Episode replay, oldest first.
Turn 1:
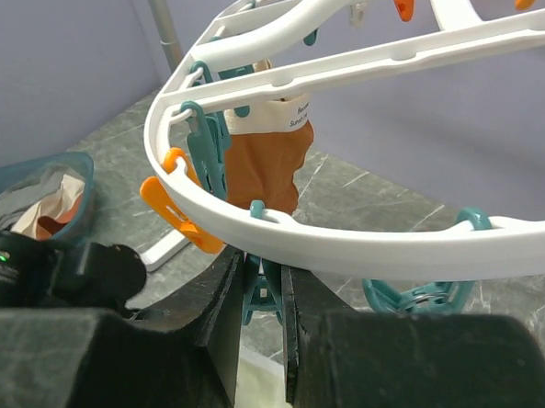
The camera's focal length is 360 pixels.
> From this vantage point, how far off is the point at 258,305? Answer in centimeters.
13.6 cm
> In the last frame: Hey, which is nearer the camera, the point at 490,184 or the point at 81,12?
the point at 490,184
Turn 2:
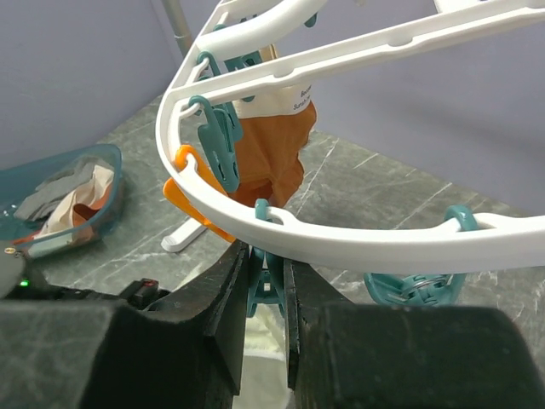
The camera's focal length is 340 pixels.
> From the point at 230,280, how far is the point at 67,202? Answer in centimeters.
66.8 cm
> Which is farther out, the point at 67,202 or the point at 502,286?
the point at 67,202
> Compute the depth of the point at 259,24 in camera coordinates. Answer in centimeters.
23.5 cm
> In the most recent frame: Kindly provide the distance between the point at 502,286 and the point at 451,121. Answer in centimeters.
26.7 cm
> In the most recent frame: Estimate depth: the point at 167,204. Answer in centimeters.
69.2 cm
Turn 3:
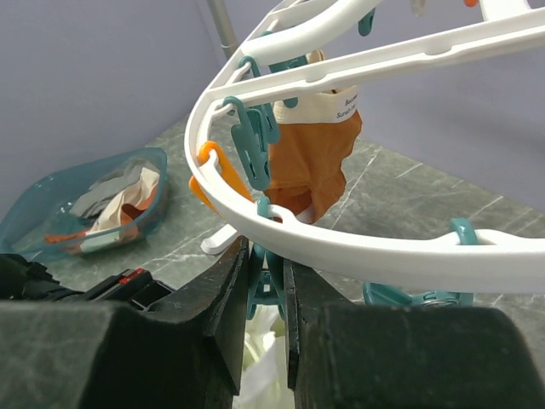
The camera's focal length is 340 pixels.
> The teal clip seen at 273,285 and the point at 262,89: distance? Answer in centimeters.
11.5 cm
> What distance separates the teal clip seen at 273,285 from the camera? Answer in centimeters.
13.2 cm
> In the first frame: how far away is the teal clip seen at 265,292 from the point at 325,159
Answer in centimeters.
62.5 cm
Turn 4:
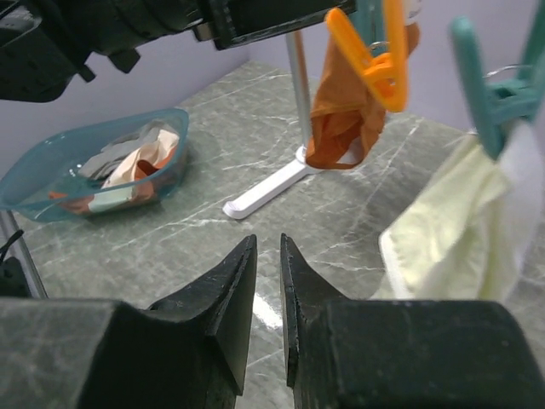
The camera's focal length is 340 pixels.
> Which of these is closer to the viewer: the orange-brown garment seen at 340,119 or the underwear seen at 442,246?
the underwear
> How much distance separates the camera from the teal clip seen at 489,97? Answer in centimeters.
11.6 cm
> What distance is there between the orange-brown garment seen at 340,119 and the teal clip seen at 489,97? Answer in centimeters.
28.0 cm
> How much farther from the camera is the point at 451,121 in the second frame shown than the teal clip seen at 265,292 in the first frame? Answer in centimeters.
40.6 cm
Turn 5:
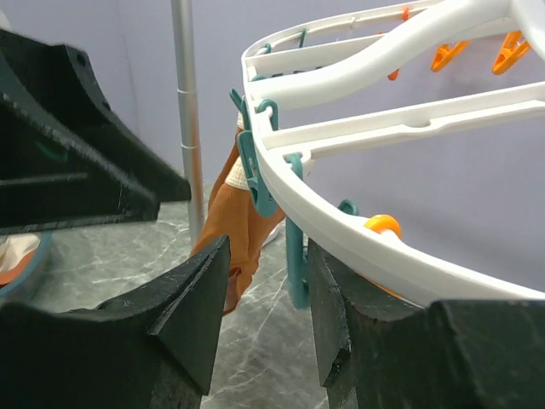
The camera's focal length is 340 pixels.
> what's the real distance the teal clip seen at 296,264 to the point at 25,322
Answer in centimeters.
12.4 cm
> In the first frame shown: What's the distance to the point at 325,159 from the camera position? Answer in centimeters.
73.8 cm
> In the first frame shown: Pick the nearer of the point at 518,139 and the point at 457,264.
the point at 457,264
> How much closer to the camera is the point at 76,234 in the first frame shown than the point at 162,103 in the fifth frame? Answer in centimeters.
16.1 cm
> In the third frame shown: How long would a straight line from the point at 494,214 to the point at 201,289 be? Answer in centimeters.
60.8 cm
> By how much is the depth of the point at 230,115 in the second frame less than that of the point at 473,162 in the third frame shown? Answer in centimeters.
37.2 cm
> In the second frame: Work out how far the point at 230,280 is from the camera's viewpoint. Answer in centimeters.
9.6 cm
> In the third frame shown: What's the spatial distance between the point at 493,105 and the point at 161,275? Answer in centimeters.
62.9 cm
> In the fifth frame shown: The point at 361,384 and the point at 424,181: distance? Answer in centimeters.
50.7 cm
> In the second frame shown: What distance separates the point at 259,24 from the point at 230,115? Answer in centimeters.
7.8 cm
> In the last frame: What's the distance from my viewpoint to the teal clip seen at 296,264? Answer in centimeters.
15.5 cm
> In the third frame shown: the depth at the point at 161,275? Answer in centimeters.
63.2 cm
